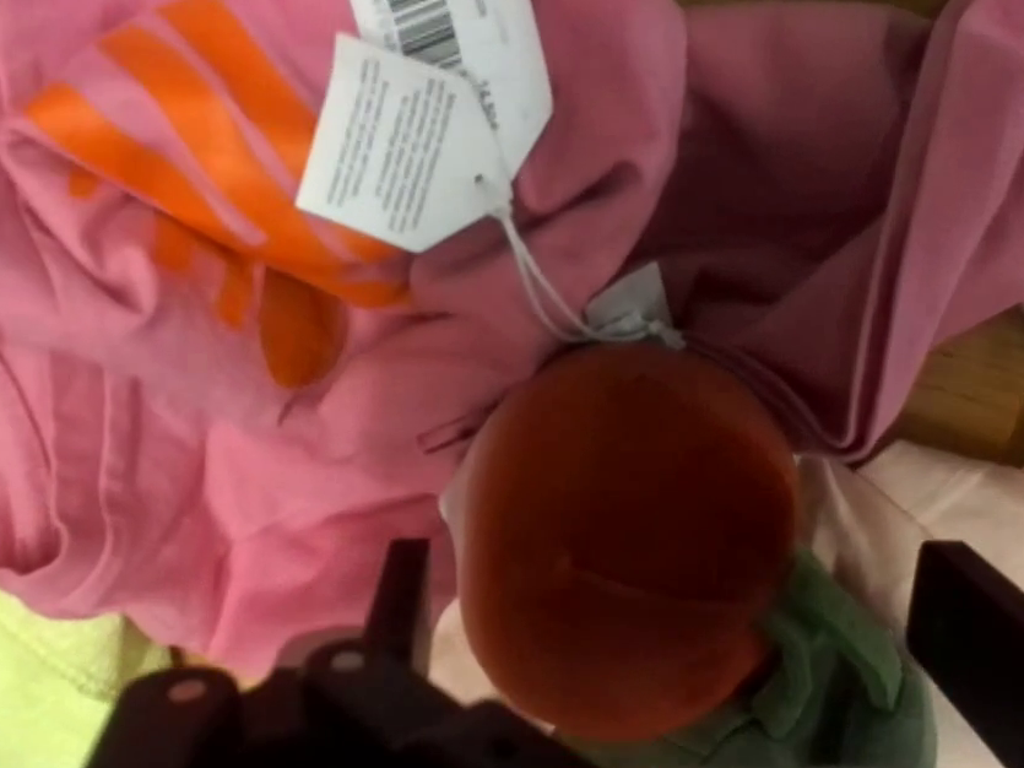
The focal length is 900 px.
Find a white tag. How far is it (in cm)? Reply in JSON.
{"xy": [406, 155], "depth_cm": 16.7}
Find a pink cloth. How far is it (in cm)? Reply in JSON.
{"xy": [863, 167], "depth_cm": 20.4}
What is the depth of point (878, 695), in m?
0.18
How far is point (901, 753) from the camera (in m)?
0.18
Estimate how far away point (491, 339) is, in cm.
19.1
